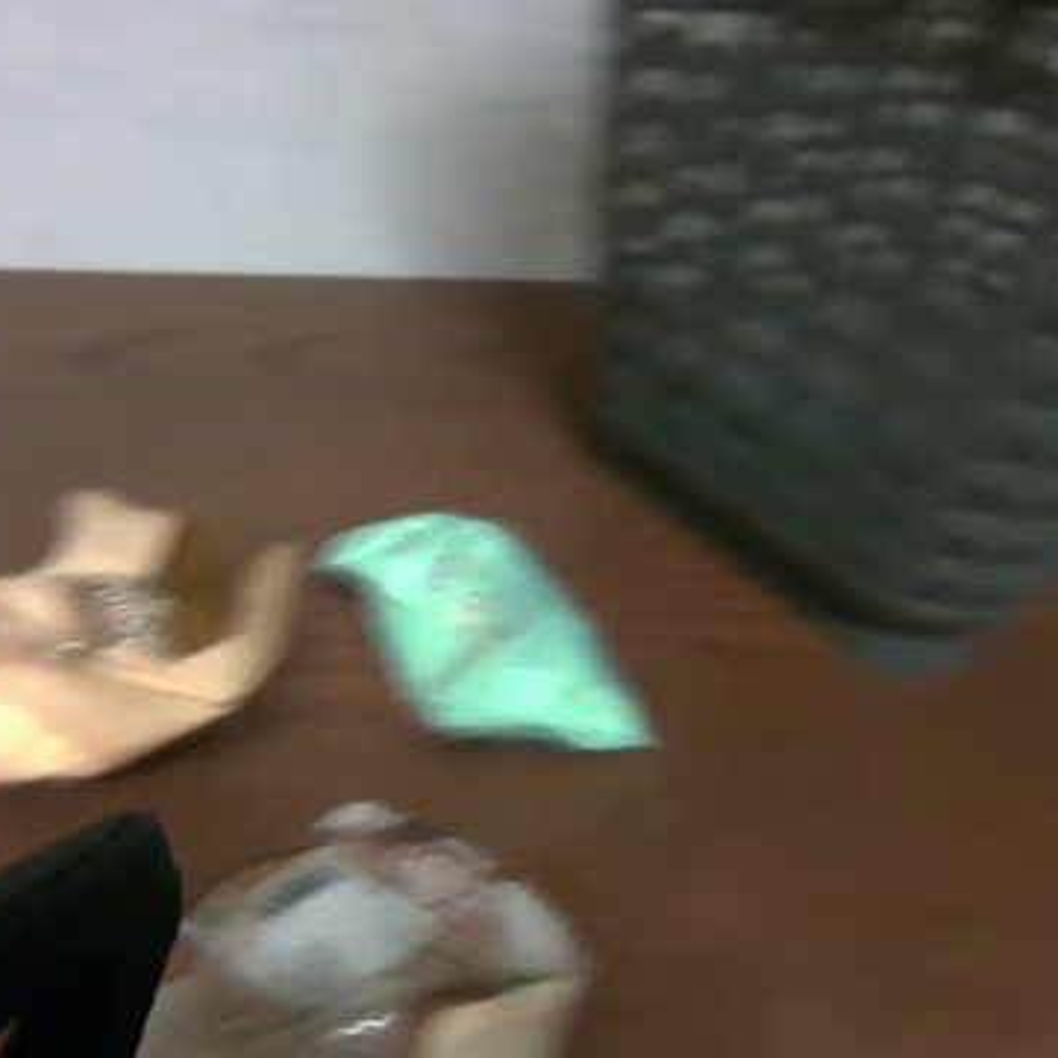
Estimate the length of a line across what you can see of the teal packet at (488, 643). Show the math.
True size ≈ 6.3 cm
Opposite edges: (408, 698), (562, 594)
Size in the image = √((562 - 408)² + (698 - 594)²) = 186 px
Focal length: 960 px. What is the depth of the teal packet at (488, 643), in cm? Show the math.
Depth = focal length · true size / size in the image = 960 · 6.3 / 186 = 32.5 cm
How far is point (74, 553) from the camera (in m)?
0.343
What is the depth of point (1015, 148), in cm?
25.8
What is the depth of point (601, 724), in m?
0.317
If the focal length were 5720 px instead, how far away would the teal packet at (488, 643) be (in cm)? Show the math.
Depth = focal length · true size / size in the image = 5720 · 6.3 / 186 = 193.7 cm
